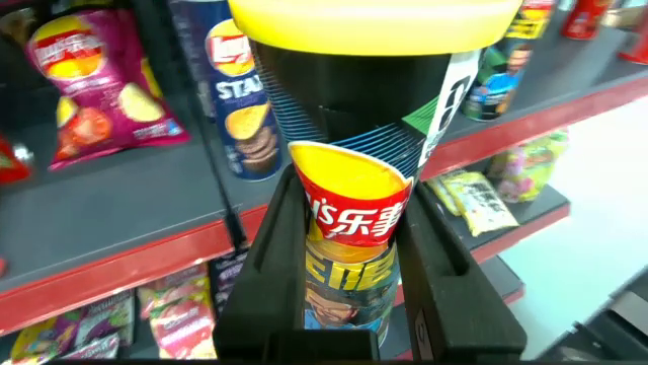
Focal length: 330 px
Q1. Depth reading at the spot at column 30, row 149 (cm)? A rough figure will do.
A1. Estimated at 44 cm.

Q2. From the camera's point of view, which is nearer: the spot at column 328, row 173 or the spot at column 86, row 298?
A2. Looks like the spot at column 328, row 173.

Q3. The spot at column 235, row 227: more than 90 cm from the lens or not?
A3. No

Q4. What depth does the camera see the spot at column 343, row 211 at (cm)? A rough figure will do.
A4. That's 9 cm.

